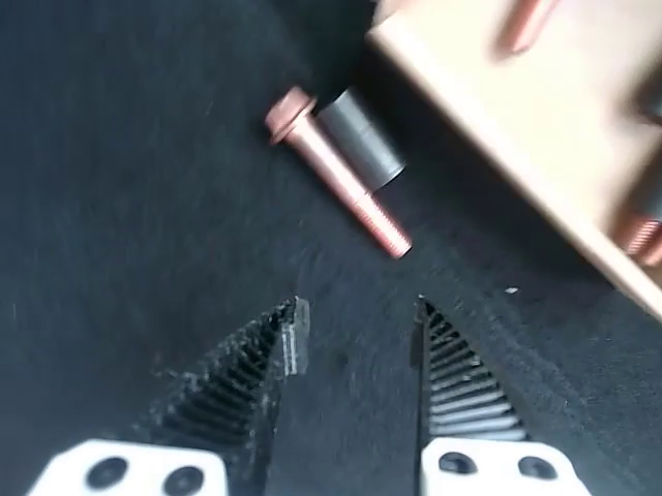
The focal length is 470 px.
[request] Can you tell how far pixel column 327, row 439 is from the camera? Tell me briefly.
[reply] The camera sees pixel column 327, row 439 at a depth of 23.4 cm.
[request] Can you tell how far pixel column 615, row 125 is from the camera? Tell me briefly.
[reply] The camera sees pixel column 615, row 125 at a depth of 18.4 cm.
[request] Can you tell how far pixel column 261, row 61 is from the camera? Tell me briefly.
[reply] The camera sees pixel column 261, row 61 at a depth of 17.7 cm.
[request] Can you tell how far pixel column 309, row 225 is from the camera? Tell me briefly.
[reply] The camera sees pixel column 309, row 225 at a depth of 19.9 cm.
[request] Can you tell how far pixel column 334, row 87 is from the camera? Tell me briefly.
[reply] The camera sees pixel column 334, row 87 at a depth of 18.1 cm.
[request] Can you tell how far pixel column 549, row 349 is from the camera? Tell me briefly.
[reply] The camera sees pixel column 549, row 349 at a depth of 22.0 cm.
